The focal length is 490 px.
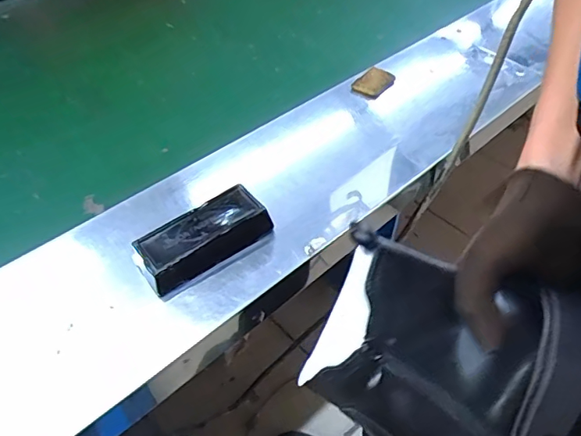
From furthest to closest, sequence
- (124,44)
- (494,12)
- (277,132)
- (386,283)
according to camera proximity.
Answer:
(124,44) → (494,12) → (277,132) → (386,283)

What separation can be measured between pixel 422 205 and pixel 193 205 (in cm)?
35.8

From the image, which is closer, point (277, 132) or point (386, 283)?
point (386, 283)

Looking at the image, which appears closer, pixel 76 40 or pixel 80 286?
pixel 80 286

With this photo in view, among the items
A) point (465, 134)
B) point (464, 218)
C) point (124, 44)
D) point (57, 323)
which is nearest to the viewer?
point (57, 323)

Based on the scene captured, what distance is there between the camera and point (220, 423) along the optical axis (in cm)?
111.1

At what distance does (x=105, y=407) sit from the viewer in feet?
1.511

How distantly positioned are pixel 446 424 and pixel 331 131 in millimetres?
500

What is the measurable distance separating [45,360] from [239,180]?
1.052ft

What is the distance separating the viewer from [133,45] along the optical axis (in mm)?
1165

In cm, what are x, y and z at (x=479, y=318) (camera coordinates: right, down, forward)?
(11.7, 6.2, 30.4)

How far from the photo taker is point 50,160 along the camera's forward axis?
29.72 inches

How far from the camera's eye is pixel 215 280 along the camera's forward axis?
1.841 ft

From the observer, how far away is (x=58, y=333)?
50.3cm

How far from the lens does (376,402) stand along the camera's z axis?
0.333m

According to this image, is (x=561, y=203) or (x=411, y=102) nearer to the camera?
(x=561, y=203)

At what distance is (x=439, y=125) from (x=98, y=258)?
52.5cm

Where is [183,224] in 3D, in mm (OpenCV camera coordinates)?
(-123, 8, 563)

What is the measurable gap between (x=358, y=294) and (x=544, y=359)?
0.407ft

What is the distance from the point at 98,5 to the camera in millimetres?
1116

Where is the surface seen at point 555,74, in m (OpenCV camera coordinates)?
(0.196, -0.106, 0.362)

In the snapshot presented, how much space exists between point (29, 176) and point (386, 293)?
0.603m

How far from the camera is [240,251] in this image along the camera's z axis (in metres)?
0.585
